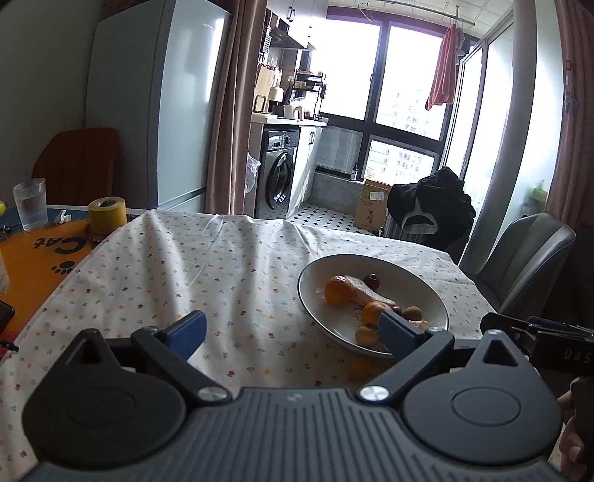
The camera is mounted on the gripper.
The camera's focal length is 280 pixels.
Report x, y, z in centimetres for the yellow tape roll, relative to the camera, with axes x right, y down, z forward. (-34.4, -6.6, 42.9)
